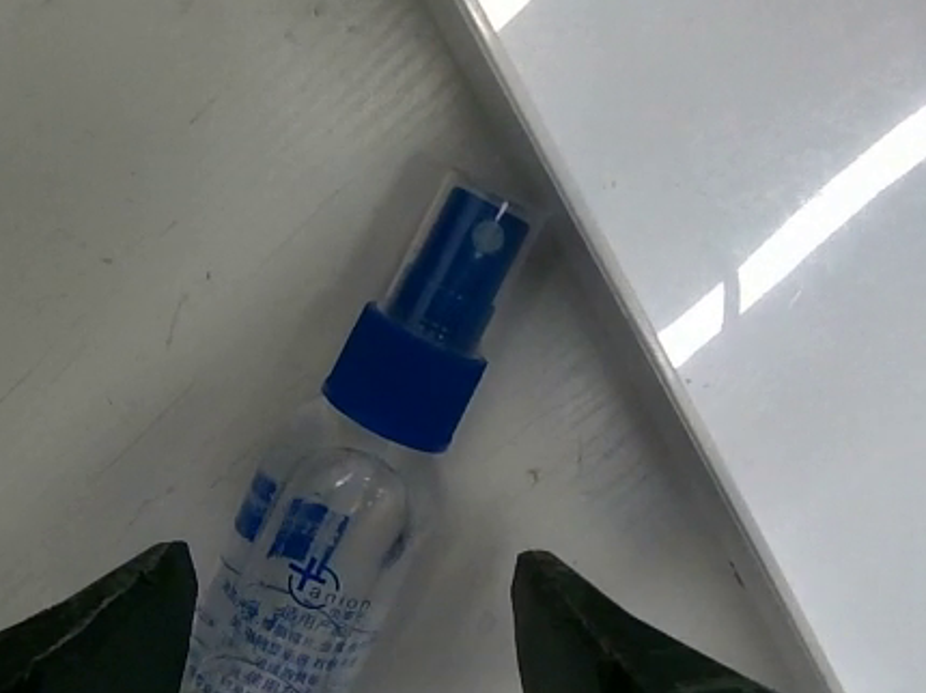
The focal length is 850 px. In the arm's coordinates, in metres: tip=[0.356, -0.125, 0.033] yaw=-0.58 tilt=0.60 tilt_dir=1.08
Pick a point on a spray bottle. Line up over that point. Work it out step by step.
Spray bottle: pixel (306, 618)
Going straight down, the gripper lands at: (349, 567)
Offset right in the image ≈ -0.005 m
Offset up in the image ≈ -0.003 m
Image right, in the arm's axes = (cos(yaw), sin(yaw)) = (cos(-0.58), sin(-0.58)) = (0.836, -0.548)
Image up, in the arm's axes = (-sin(yaw), cos(yaw)) = (0.548, 0.836)
Move = offset right × image right + offset up × image up = -0.005 × (0.836, -0.548) + (-0.003) × (0.548, 0.836) = (-0.006, 0.000) m
New position = tip + move = (0.356, -0.125) + (-0.006, 0.000) = (0.350, -0.125) m
Length of the move = √((-0.006)² + 0.000²) = 0.006 m
Lined up before moving (within 0.02 m)? 0.006 < 0.02, so yes
